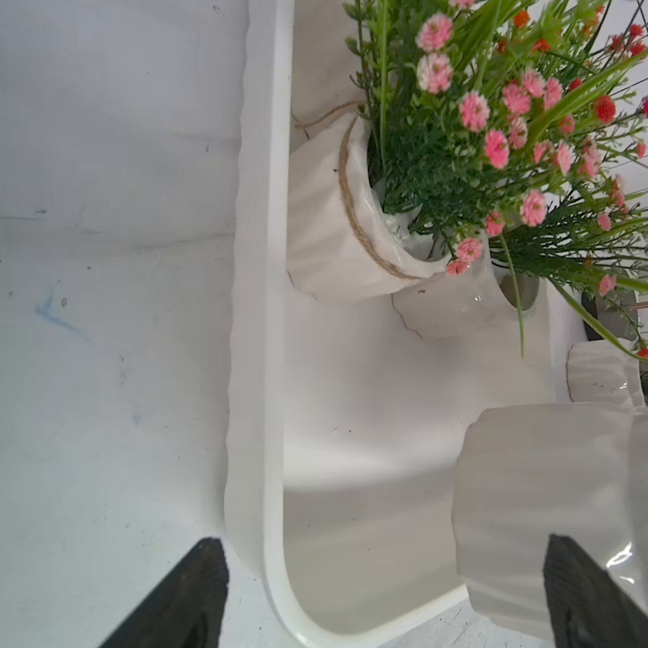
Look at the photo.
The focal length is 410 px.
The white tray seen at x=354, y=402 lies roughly 0.178 m from the fingertips.
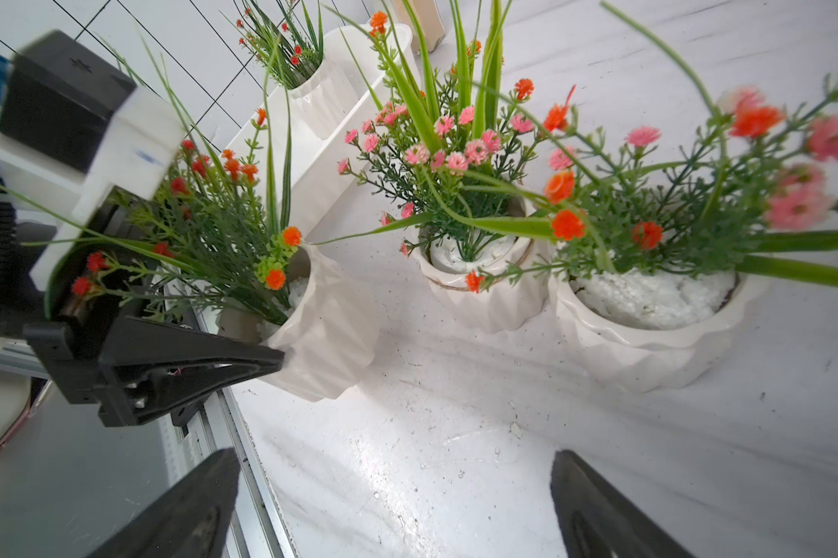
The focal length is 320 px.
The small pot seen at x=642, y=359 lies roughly 0.132 m from the fingertips.
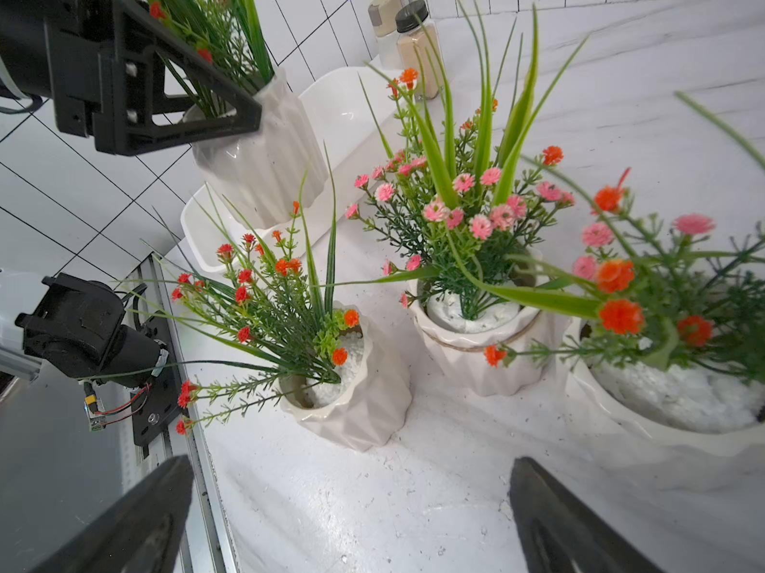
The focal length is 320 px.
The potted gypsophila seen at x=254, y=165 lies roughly 0.197 m from the fingertips.
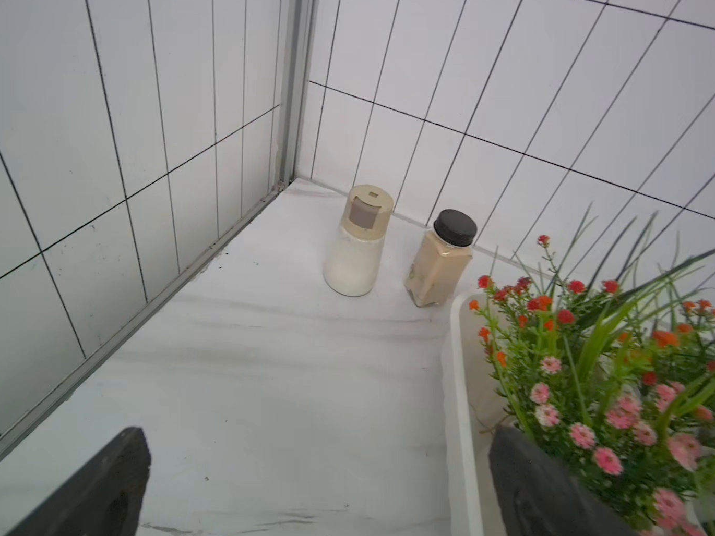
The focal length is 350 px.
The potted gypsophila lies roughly 0.220 m from the fingertips.
